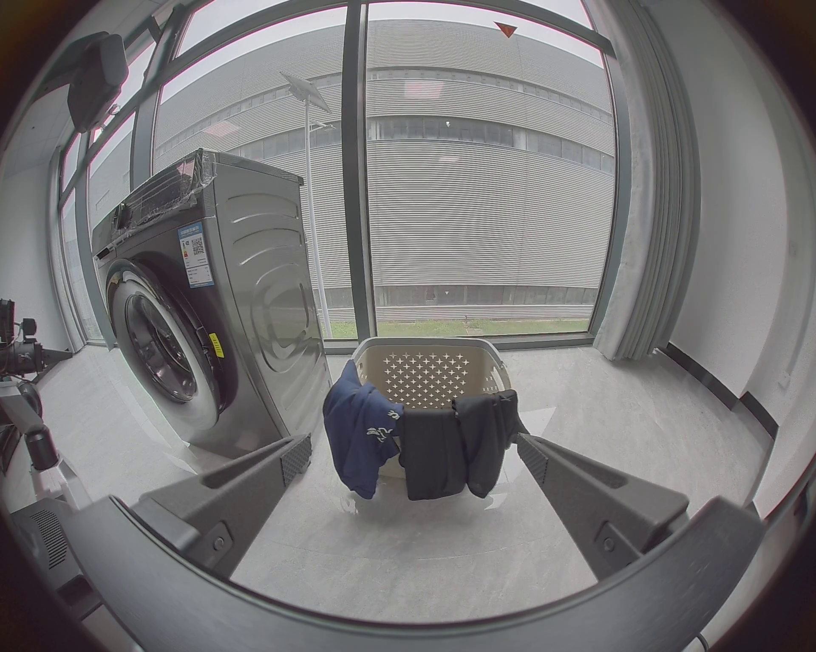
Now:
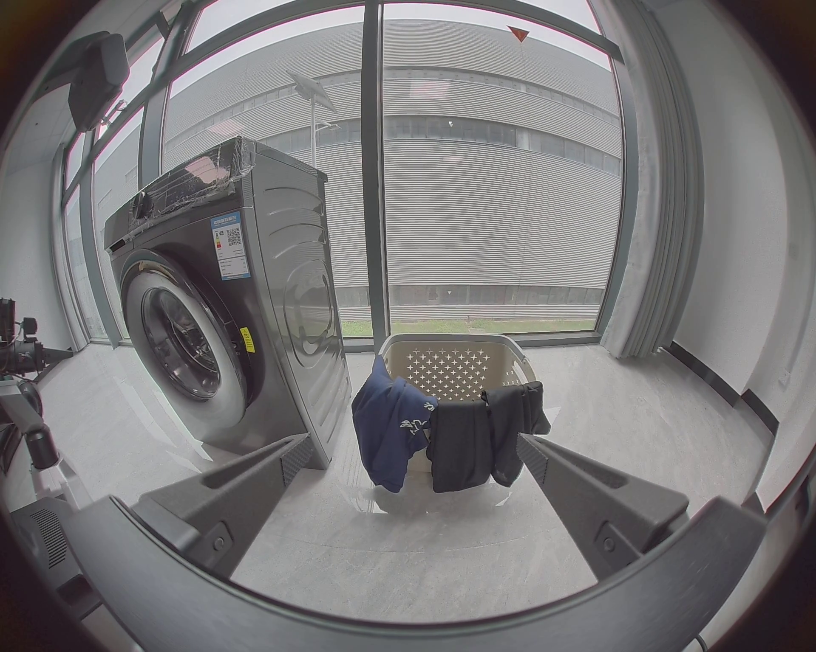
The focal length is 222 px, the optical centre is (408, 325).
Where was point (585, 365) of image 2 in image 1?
[577, 368]
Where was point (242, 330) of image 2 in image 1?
[211, 336]
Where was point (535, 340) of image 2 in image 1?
[527, 341]
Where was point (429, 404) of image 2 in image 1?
[393, 412]
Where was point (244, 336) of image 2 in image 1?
[213, 342]
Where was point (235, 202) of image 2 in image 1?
[198, 212]
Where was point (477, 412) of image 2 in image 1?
[446, 421]
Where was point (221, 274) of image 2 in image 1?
[189, 281]
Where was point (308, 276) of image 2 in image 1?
[281, 279]
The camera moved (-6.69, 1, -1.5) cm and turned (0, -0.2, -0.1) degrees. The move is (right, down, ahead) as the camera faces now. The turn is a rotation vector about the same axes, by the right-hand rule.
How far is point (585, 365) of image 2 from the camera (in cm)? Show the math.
Same point in image 1: (577, 368)
Lens distortion: too large to triangulate
Depth ~ 103.2 cm
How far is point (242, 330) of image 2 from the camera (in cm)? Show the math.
Same point in image 1: (211, 336)
Lens distortion: too large to triangulate
Depth ~ 36.3 cm
